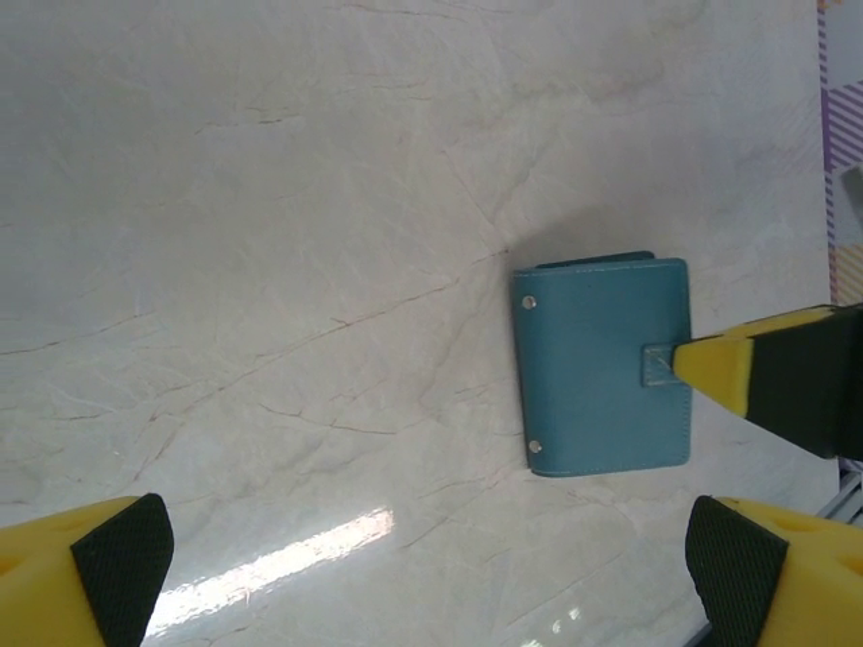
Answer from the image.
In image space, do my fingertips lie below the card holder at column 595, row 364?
Yes
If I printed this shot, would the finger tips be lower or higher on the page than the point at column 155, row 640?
Higher
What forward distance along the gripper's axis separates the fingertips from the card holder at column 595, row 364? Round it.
About 15 centimeters
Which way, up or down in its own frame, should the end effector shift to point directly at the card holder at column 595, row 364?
Down
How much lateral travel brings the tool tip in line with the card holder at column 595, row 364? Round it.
8 centimeters right
